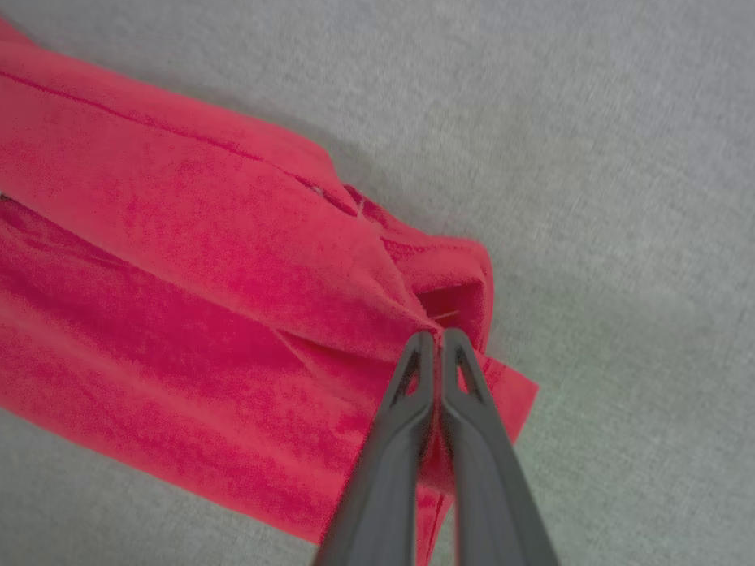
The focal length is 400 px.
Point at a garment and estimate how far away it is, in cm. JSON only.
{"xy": [173, 295], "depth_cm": 15.1}
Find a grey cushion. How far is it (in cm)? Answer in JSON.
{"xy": [675, 136], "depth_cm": 17.6}
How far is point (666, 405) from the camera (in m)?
0.165
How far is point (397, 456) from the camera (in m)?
0.065
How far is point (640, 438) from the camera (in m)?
0.163
